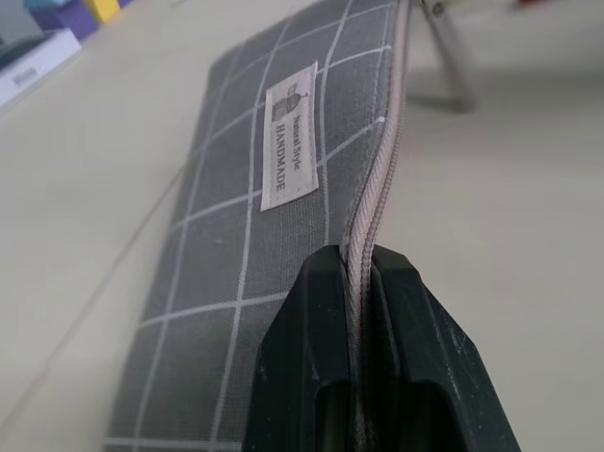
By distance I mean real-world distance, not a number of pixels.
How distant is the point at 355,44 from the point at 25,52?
1.584 feet

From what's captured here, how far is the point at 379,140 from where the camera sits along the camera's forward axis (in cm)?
10.4

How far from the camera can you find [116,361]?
0.527 ft

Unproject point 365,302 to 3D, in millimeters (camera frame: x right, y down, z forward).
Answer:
(12, 14, 76)

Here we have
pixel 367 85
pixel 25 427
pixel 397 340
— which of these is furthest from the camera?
pixel 25 427

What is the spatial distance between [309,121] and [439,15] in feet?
0.266

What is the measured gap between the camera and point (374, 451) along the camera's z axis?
6.7cm

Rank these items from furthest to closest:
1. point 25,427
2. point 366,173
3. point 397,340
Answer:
point 25,427, point 366,173, point 397,340

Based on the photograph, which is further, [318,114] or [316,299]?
[318,114]

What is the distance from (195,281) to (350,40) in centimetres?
10.5

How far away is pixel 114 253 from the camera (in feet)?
0.702

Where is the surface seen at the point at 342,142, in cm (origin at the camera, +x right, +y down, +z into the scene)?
(1.2, -2.4, 12.0)

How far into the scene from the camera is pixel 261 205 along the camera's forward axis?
140mm

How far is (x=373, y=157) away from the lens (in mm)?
101

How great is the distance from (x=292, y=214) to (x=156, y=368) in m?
0.073

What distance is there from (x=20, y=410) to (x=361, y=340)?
15.9cm

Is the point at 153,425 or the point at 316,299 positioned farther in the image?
the point at 153,425

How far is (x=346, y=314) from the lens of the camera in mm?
67

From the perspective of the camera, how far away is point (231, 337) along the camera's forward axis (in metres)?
0.121

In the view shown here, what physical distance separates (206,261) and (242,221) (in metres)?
0.022

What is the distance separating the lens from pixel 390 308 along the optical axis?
6.7cm

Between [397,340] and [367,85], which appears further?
[367,85]

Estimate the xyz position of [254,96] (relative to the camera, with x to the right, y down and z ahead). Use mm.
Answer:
(-21, -59, 185)
